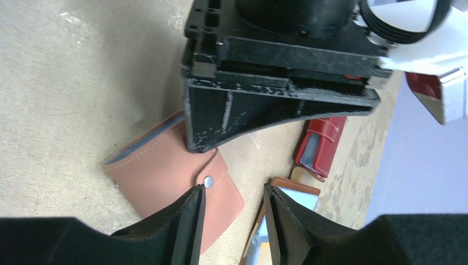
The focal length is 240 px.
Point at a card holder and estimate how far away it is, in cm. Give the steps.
Pixel: (153, 168)
Endpoints: (141, 216), (219, 153)
Size in the image = √((219 − 141)² + (216 − 153)²) = 100 px
Actual size ≈ 7.5 cm
Distance = focal length × actual size / size in the image = 240 × 7.5 / 100 = 18.0 cm
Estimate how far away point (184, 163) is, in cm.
17.8
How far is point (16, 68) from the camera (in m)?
0.130
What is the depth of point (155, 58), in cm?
17.8
